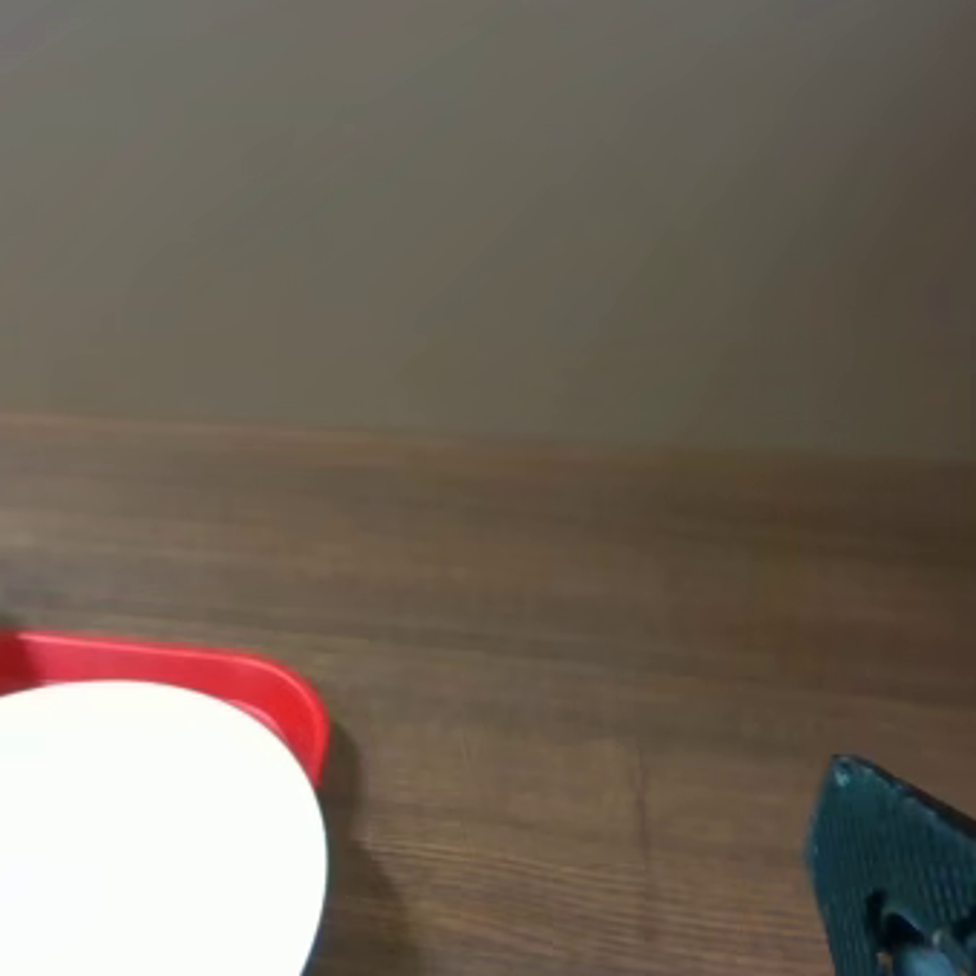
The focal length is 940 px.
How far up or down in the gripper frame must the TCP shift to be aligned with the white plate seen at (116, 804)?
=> Down: 0.170 metres.
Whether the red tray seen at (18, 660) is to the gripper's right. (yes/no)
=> No.
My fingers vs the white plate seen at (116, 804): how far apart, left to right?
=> Left: 0.084 metres.
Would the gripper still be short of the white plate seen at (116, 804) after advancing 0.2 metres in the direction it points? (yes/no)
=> No.
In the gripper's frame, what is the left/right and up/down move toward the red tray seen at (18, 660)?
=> Left: 0.147 metres, then down: 0.173 metres.
